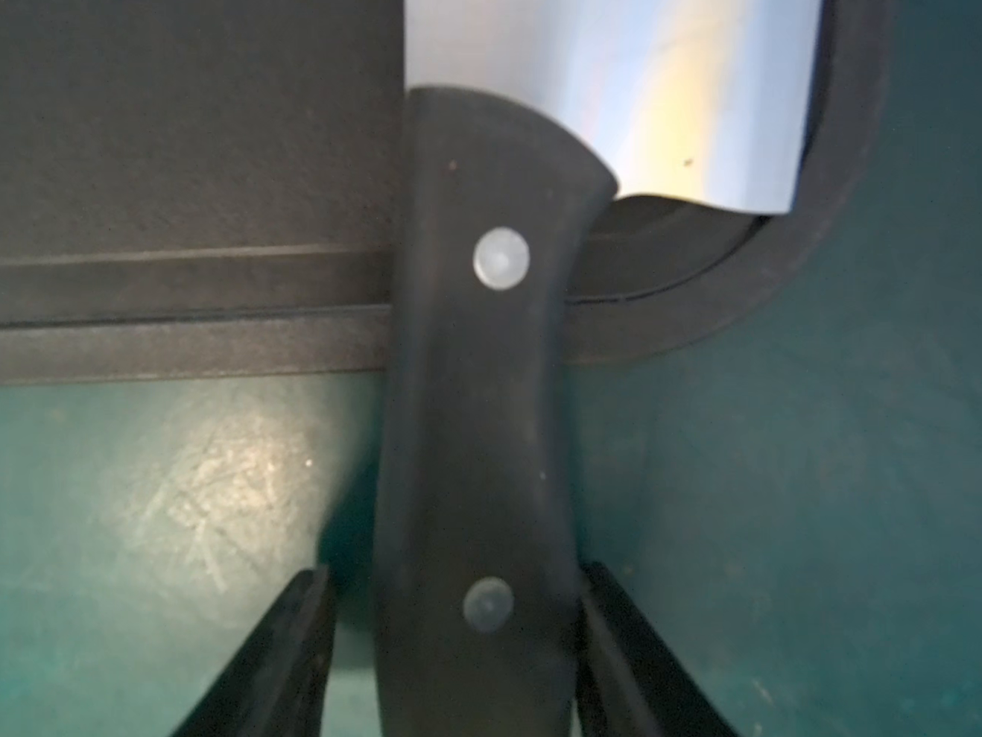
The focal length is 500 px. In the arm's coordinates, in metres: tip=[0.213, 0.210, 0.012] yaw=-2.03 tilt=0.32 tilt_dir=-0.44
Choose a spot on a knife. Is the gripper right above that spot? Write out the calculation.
Knife: at (614, 24)
Spot straight below the gripper: (459, 624)
Offset right in the image ≈ 0.020 m
Offset up in the image ≈ 0.095 m
Image right, in the arm's axes = (cos(yaw), sin(yaw)) = (cos(-2.03), sin(-2.03)) = (-0.443, -0.896)
Image up, in the arm's axes = (-sin(yaw), cos(yaw)) = (0.896, -0.443)
Move = offset right × image right + offset up × image up = 0.020 × (-0.443, -0.896) + 0.095 × (0.896, -0.443) = (0.076, -0.060) m
Goal = tip + move = (0.213, 0.210) + (0.076, -0.060) = (0.289, 0.150) m
Distance to move = √(0.076² + (-0.060)²) = 0.097 m
Lined up (within 0.02 m)? 0.097 ≥ 0.02, so no
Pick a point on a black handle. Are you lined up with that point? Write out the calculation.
Black handle: at (474, 502)
Spot straight below the gripper: (459, 624)
Offset right in the image ≈ 0.001 m
Offset up in the image ≈ 0.031 m
Image right, in the arm's axes = (cos(yaw), sin(yaw)) = (cos(-2.03), sin(-2.03)) = (-0.443, -0.896)
Image up, in the arm's axes = (-sin(yaw), cos(yaw)) = (0.896, -0.443)
Move = offset right × image right + offset up × image up = 0.001 × (-0.443, -0.896) + 0.031 × (0.896, -0.443) = (0.027, -0.015) m
Goal = tip + move = (0.213, 0.210) + (0.027, -0.015) = (0.240, 0.195) m
Distance to move = √(0.027² + (-0.015)²) = 0.031 m
Lined up (within 0.02 m)? 0.031 ≥ 0.02, so no
